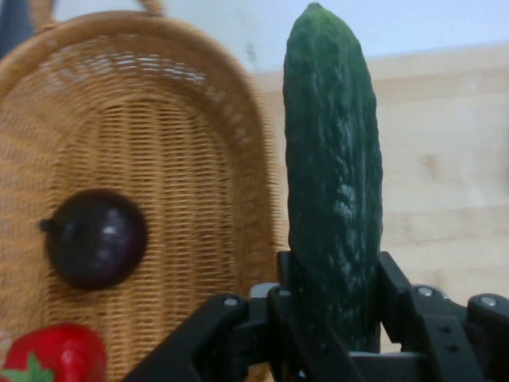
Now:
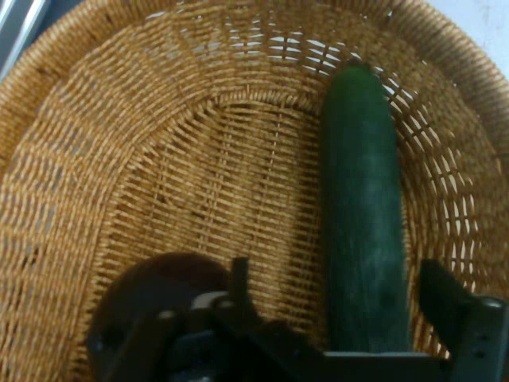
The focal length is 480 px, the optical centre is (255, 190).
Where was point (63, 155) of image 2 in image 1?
[6, 164]
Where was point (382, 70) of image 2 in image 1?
[181, 62]
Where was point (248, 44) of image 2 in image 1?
[104, 70]
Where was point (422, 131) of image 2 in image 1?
[212, 88]
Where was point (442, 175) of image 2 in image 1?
[229, 109]
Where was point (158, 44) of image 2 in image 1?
[49, 82]
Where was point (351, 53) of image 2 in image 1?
[162, 58]
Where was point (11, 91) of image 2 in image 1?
out of view
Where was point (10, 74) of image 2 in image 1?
out of view
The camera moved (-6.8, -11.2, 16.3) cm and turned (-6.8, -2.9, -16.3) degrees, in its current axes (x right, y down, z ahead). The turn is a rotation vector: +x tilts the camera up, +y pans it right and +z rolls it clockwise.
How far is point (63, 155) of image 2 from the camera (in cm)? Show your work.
Match in image 1: (6, 164)
Lens distortion: small
Corrected for the turn = (6, 164) rotated by (6.8, 2.9, 16.3) degrees = (56, 42)
Shift in y = 42 - 155 = -113 px
Pixels from centre = 42 - 190 = -148 px
Depth = (focal length × move down - pixels from centre × move ahead) / shift = (480 × (-11.2) - (-148) × 16.3) / (-113) = (-5376 - (-2412.4)) / (-113) = -2963.6 / (-113) = 26.2 cm
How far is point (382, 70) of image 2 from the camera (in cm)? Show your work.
Match in image 1: (181, 62)
Lens distortion: small
Corrected for the turn = (181, 62) rotated by (6.8, 2.9, 16.3) degrees = (251, -13)
Shift in x = 251 - 382 = -131 px
Pixels from centre = 251 - 255 = -4 px
Depth = (focal length × move right - pixels from centre × move ahead) / shift = (480 × (-6.8) - (-4) × 16.3) / (-131) = (-3264 - (-65.2)) / (-131) = -3198.8 / (-131) = 24.4 cm
